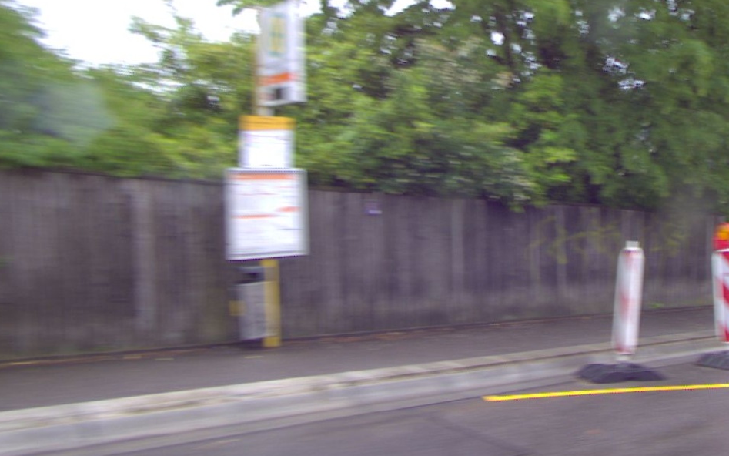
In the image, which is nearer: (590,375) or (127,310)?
(590,375)

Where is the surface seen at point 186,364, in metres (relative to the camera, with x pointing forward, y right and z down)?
(7.47, -1.67, 1.25)

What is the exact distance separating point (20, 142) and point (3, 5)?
1.17m

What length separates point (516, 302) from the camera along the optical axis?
1065cm

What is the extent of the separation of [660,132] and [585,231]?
76.0 inches

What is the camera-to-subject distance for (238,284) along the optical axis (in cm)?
774

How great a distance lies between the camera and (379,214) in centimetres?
932

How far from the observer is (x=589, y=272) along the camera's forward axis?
37.9ft

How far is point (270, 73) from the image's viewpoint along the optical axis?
758 cm

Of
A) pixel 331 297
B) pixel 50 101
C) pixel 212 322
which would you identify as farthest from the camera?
pixel 331 297

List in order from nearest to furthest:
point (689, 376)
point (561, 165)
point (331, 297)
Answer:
point (689, 376), point (331, 297), point (561, 165)

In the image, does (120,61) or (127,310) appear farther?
(120,61)

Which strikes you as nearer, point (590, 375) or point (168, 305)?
point (590, 375)

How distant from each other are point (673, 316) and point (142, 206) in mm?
7242

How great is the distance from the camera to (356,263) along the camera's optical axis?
9.19m

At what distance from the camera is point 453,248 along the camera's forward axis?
999 cm

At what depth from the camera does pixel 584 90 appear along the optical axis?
36.3 feet

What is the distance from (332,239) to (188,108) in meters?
2.55

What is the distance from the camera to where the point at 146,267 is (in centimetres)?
786

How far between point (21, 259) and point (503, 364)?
4.51m

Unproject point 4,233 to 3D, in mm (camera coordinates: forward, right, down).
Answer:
(7135, -3142, 47)

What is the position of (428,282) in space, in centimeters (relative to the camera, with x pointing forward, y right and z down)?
(976, 84, 67)

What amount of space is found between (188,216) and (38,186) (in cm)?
140
